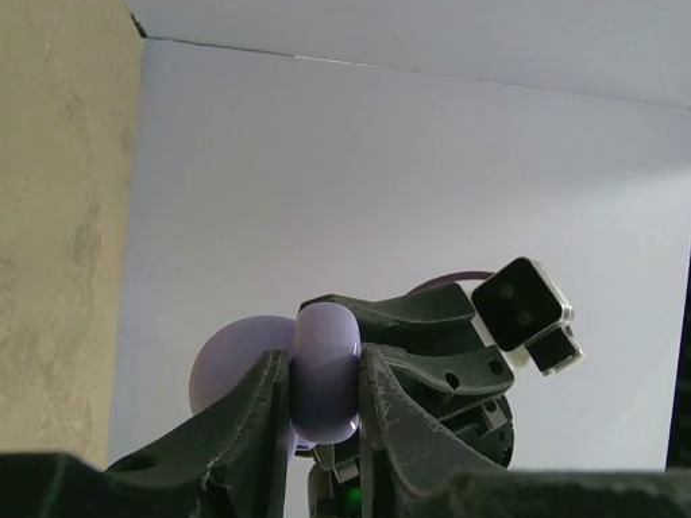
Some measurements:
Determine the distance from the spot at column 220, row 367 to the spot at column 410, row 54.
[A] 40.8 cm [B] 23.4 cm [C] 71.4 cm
C
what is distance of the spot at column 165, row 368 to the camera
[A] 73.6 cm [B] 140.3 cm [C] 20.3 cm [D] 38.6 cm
A
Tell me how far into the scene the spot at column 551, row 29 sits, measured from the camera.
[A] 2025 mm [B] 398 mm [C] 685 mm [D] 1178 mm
C
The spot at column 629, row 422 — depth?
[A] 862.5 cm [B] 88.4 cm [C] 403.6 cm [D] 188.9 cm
B
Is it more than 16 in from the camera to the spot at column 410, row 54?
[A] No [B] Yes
B
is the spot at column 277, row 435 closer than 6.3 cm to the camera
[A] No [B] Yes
A
